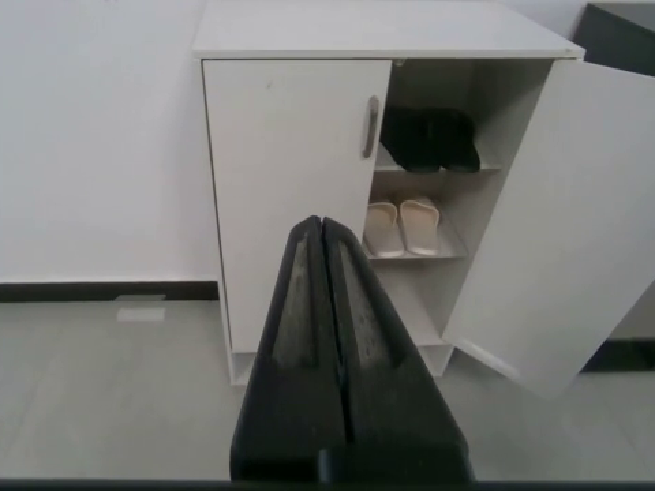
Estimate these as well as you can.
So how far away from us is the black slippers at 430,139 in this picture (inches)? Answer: 35.2 inches
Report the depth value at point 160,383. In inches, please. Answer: 42.9 inches
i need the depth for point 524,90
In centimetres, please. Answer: 80.2 centimetres
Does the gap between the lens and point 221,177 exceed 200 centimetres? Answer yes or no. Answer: No
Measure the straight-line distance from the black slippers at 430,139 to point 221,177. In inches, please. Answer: 16.5 inches
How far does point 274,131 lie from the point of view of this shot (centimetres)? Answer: 69.4 centimetres
